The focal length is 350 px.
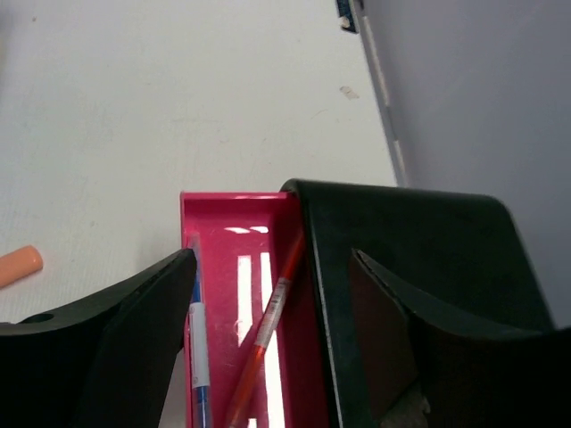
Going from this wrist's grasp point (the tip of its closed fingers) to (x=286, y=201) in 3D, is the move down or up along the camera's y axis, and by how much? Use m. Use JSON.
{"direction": "up", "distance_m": 0.030}

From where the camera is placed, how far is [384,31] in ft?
2.093

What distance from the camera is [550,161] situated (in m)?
0.349

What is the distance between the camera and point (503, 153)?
15.74 inches

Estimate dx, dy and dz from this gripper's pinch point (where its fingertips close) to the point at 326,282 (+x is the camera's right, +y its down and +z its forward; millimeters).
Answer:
(30, 21, 57)

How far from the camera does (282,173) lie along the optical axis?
0.458 m

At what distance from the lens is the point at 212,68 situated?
0.492 metres

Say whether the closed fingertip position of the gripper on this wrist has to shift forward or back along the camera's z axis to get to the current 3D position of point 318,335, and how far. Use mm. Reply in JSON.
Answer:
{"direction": "forward", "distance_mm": 46}

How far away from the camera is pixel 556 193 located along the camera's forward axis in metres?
0.343

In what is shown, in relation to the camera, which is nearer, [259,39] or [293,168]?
[293,168]

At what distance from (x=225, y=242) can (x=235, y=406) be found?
4.21 inches

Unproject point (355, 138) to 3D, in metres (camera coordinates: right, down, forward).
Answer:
(0.106, -0.123, 0.532)

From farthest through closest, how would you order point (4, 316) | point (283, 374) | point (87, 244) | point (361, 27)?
1. point (361, 27)
2. point (87, 244)
3. point (4, 316)
4. point (283, 374)

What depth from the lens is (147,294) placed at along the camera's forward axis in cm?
9.5

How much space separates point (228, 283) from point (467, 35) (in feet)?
1.505

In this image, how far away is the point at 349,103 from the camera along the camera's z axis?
56.0cm

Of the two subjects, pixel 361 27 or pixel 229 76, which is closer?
pixel 229 76

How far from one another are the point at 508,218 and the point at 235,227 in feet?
0.744

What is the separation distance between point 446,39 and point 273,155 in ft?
0.993

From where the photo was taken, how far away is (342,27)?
0.642 meters

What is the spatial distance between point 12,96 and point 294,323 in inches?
15.49

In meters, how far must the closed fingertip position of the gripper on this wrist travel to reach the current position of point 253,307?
0.102

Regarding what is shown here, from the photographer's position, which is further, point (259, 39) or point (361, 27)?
point (361, 27)

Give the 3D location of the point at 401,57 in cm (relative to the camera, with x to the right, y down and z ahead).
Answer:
(19.6, -27.6, 59.0)

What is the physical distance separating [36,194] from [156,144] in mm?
134

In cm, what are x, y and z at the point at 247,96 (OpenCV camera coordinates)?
(-5.4, -17.3, 49.2)

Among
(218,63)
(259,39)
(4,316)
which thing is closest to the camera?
(4,316)
